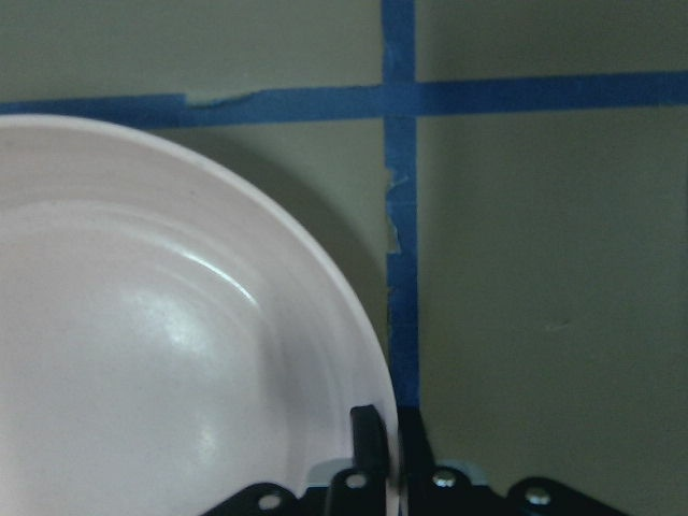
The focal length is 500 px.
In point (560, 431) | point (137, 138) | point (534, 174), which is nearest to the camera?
point (137, 138)

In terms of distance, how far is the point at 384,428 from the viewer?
144 millimetres

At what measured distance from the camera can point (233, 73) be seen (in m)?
0.151

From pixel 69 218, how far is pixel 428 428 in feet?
0.456

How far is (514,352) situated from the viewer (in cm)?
17.4

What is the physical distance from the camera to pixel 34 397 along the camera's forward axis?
17.1 centimetres

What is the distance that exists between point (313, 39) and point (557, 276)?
0.109 metres

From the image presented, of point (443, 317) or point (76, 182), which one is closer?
point (76, 182)

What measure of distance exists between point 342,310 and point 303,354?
0.024 m

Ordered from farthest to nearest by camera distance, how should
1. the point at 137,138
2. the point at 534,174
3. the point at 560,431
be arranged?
the point at 560,431
the point at 534,174
the point at 137,138

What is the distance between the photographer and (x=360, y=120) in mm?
155

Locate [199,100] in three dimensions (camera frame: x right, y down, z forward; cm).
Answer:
(-4.7, -4.8, 15.3)

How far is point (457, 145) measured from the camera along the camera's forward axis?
0.157m

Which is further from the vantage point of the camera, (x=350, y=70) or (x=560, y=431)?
(x=560, y=431)

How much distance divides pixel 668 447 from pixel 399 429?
11.1 centimetres

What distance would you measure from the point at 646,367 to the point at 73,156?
0.646ft

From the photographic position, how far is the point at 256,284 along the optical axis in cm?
16.2

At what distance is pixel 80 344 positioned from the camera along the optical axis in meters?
0.167

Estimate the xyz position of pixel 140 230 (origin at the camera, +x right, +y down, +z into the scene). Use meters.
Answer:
(-0.067, -0.008, 0.158)

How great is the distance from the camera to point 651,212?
162mm

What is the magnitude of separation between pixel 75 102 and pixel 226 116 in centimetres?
4.6

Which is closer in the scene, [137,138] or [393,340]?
[137,138]

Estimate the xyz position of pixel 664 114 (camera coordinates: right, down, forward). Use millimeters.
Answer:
(97, -44, 155)
